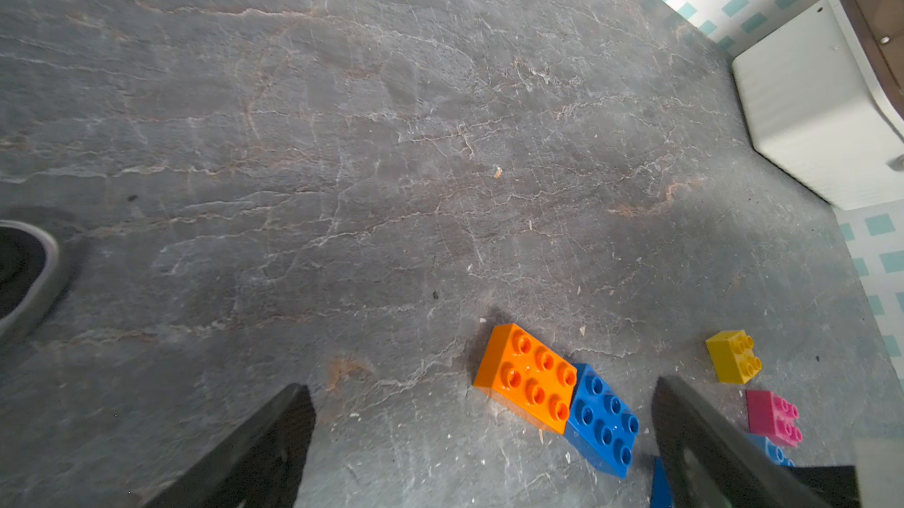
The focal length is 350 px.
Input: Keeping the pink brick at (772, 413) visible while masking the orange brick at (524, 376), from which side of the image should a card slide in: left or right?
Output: left
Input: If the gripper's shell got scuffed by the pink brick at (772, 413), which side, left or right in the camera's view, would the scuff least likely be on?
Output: left
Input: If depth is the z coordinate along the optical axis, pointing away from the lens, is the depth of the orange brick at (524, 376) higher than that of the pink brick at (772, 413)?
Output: no
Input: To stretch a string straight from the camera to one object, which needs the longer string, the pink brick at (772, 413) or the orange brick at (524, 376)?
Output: the pink brick
